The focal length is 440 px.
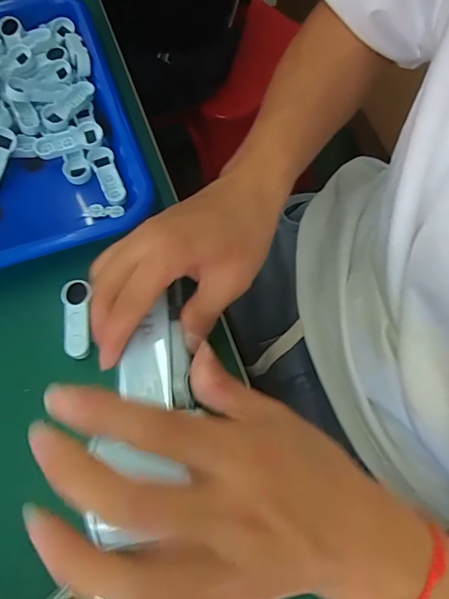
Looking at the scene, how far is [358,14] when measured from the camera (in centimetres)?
26.7

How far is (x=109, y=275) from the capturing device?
9.65 inches

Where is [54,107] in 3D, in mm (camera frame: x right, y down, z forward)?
(-132, -150, 323)

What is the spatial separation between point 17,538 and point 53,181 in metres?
0.231

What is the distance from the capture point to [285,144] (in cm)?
26.4

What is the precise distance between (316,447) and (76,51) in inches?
13.08

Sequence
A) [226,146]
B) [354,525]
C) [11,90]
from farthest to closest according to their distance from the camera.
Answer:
[226,146] > [11,90] > [354,525]

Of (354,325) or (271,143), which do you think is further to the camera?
(354,325)

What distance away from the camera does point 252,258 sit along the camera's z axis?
9.93 inches

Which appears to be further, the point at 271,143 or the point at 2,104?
the point at 2,104

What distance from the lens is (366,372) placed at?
332 mm

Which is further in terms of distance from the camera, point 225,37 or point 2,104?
point 225,37

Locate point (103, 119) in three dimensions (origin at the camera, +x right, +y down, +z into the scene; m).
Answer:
(-0.096, -0.144, 0.333)

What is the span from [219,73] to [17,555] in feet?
2.216

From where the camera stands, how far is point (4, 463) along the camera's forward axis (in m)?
0.281

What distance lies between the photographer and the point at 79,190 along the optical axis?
320 millimetres

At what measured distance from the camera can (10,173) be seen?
1.056 ft

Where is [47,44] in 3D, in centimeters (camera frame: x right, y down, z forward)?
(-14.5, -21.0, 33.5)

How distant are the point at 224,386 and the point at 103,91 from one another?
0.261 m

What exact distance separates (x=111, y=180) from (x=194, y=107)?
1.432 ft

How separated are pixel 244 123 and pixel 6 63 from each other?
1.539 ft

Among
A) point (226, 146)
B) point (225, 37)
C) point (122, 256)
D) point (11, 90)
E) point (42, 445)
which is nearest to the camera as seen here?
point (42, 445)

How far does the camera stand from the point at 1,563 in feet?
0.862
